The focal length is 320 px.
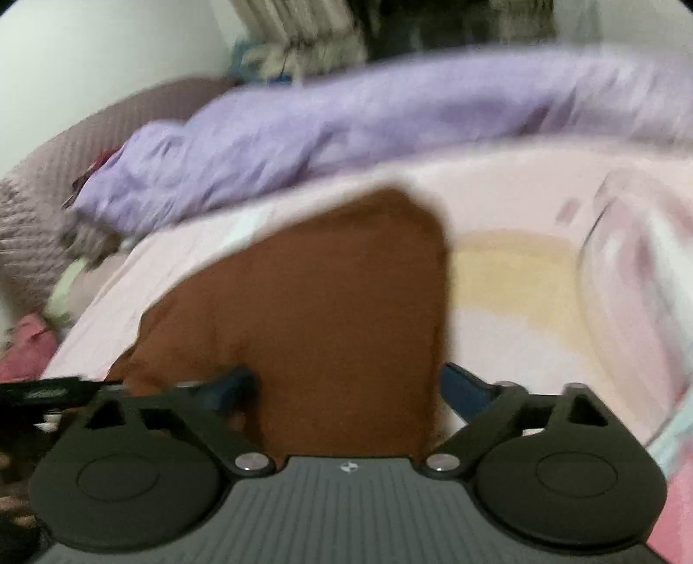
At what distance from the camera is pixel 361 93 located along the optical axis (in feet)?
2.265

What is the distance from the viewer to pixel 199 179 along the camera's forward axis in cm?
64.2

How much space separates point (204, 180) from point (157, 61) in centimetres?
174.1

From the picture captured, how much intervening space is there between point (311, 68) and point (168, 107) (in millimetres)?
1099

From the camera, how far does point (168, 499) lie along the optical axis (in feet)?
0.132

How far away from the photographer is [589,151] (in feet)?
1.174

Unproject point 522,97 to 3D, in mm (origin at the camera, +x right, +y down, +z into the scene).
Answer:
(288, -306, 407)

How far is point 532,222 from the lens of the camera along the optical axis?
0.293m

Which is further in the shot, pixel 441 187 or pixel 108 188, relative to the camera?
pixel 108 188

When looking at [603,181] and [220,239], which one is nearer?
[603,181]

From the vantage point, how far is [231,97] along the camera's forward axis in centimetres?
142.5

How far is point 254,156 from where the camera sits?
61.9 centimetres

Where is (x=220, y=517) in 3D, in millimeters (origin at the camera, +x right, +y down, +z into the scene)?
(-21, 39, 40)

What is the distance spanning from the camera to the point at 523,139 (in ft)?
1.386

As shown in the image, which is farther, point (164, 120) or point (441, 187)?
point (164, 120)

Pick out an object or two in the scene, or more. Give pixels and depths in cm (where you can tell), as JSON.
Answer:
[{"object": "brown garment", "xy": [312, 304]}, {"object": "grey knitted cushion", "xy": [37, 195]}, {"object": "rolled purple blanket", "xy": [302, 129], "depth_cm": 63.8}]

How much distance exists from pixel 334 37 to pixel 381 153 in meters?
2.030

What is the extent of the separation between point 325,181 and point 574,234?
0.399m
